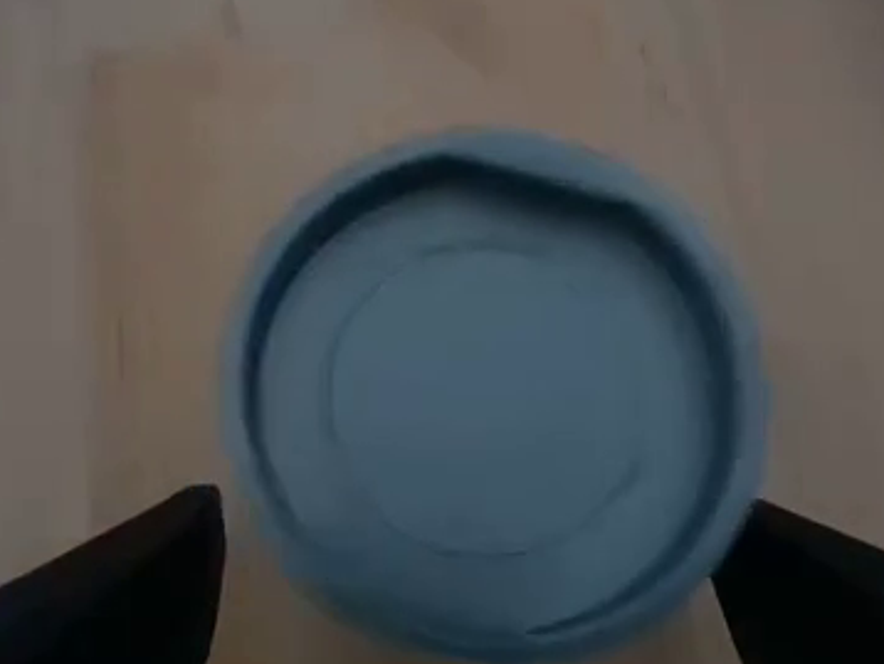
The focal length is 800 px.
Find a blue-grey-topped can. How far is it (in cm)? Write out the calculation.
Pixel: (546, 534)
Edges: (232, 329), (762, 462)
Size in the image = sqrt((762 - 232)**2 + (462 - 329)**2) = 546 px
True size ~ 6.0 cm
Distance = focal length * true size / size in the image = 800 * 6.0 / 546 = 8.8 cm
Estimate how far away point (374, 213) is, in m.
0.09
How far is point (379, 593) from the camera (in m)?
0.09
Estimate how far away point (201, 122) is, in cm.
13.4
